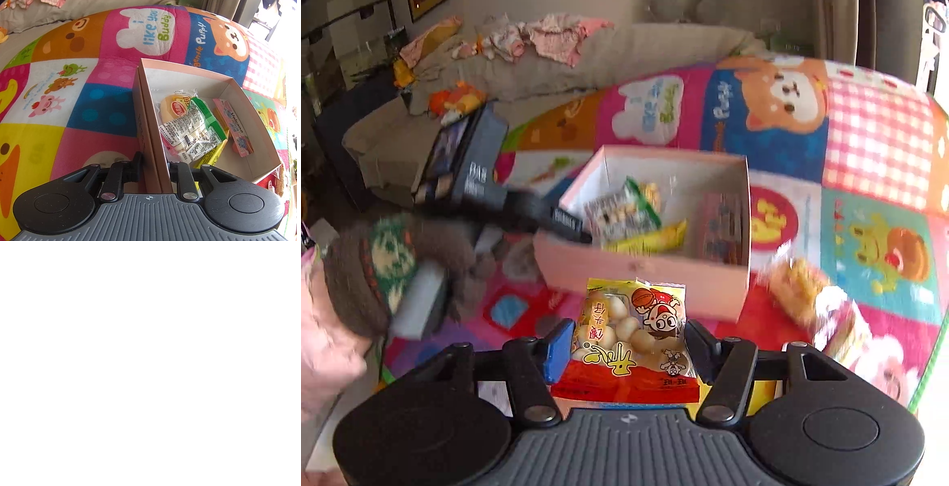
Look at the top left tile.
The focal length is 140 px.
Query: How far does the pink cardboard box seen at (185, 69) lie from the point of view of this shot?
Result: 21.2 centimetres.
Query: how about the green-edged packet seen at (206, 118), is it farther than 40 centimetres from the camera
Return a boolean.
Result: False
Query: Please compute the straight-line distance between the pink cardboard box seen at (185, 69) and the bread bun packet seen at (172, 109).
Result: 8.1 centimetres.
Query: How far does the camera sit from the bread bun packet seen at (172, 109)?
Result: 18.3 centimetres.
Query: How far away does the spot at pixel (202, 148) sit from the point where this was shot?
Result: 15.8 centimetres.
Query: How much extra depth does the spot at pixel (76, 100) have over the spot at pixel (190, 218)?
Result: 15.2 centimetres.
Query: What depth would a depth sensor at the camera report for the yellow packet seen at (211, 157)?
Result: 15.6 centimetres.
